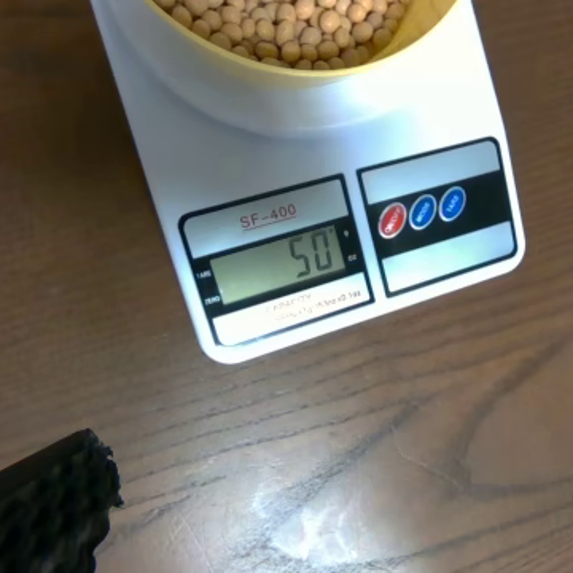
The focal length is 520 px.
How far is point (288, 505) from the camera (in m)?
0.228
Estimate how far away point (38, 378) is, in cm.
20.1
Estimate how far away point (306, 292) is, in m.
0.212
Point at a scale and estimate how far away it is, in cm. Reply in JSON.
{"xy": [338, 223], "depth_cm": 21.2}
